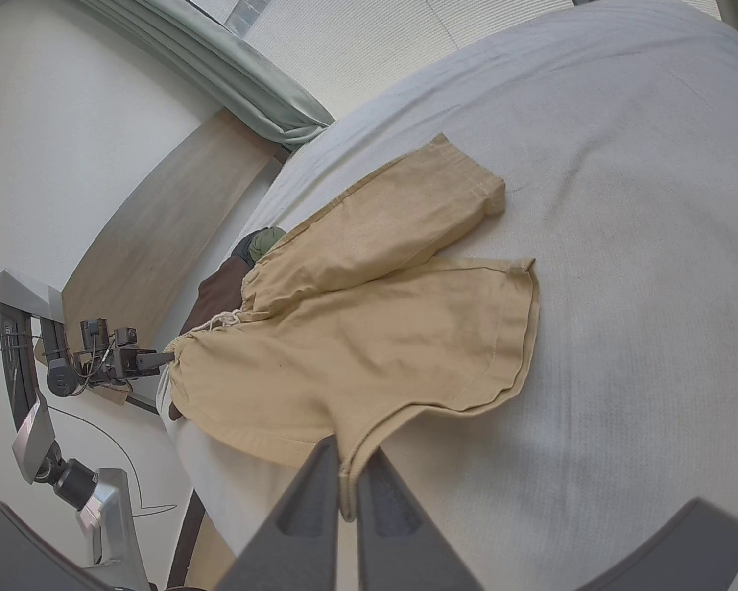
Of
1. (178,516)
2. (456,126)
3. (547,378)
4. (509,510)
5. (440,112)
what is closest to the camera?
(509,510)

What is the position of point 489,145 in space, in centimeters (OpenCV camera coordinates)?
(16.1, -19.5, 29.0)

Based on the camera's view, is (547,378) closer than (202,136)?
Yes

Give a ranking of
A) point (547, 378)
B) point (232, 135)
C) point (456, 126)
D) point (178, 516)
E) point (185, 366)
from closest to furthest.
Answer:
1. point (547, 378)
2. point (185, 366)
3. point (456, 126)
4. point (178, 516)
5. point (232, 135)

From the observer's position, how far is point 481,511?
118 millimetres

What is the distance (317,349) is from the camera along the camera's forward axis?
0.856 ft

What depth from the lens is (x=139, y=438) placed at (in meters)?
0.70

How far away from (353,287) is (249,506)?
11.36 inches

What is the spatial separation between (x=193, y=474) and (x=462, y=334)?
0.49m

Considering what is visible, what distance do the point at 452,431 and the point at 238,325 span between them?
336 millimetres

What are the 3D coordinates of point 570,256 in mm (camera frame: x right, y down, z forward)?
(153, -30, 165)

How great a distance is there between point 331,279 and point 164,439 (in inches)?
44.34

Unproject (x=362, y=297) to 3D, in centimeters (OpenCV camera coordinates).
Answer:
(-0.7, 0.2, 28.3)

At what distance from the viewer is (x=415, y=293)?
247 mm

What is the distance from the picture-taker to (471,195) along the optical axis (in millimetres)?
238

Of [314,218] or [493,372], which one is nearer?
[493,372]

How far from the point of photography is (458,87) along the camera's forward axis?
0.46m

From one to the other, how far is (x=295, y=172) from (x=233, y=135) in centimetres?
52.0

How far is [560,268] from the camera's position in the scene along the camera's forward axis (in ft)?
0.55

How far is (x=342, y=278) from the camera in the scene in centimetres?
29.4

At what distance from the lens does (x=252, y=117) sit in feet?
3.46

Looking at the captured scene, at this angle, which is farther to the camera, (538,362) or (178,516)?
(178,516)

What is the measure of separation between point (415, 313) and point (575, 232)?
0.500 ft
